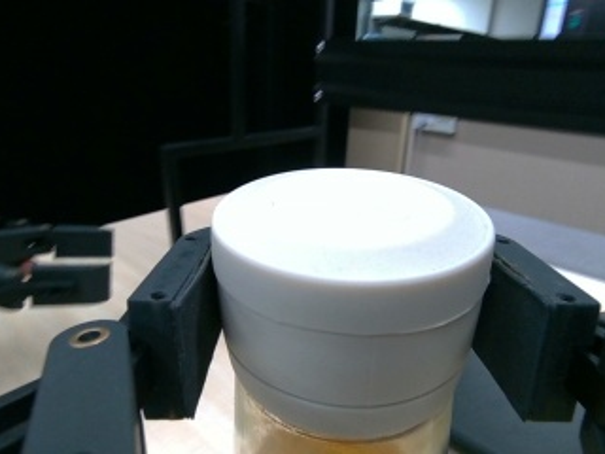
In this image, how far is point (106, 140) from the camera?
115.8cm

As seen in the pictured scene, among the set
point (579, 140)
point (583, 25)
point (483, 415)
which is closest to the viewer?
point (483, 415)

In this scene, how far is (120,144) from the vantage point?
1192 millimetres

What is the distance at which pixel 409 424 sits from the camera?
76mm

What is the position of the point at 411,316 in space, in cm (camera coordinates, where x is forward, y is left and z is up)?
(6.7, -1.8, -1.5)

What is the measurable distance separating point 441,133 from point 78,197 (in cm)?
124.6

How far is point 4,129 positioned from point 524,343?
3.903 ft

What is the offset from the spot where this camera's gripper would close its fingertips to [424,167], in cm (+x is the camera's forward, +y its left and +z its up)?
(153.0, -47.8, 24.5)

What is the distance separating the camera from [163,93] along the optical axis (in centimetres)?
125.0

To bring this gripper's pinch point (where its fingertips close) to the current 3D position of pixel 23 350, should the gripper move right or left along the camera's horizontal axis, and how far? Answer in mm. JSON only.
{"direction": "left", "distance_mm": 224}

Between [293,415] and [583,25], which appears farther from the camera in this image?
[583,25]

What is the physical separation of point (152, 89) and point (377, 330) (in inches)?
51.64

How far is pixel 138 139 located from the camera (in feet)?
4.034

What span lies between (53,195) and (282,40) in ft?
2.808

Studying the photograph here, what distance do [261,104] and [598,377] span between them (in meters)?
1.473

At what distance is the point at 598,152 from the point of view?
1213mm

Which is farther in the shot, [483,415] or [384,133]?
[384,133]

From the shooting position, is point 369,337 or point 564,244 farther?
point 564,244

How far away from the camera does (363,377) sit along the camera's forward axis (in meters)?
0.070

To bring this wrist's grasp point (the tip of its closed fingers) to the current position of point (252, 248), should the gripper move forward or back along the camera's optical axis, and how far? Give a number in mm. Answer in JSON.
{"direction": "back", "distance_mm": 41}

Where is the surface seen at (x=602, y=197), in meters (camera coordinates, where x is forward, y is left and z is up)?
(1.239, -0.910, 0.089)

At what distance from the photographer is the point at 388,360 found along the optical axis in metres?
0.069

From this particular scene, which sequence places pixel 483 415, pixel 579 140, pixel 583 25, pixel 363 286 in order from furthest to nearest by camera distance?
pixel 583 25, pixel 579 140, pixel 483 415, pixel 363 286

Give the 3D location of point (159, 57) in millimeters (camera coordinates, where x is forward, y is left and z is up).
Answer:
(1212, 421, 500)

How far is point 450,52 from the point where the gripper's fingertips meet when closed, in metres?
0.242

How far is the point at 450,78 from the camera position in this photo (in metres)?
0.297

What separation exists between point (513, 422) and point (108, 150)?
1.194 meters
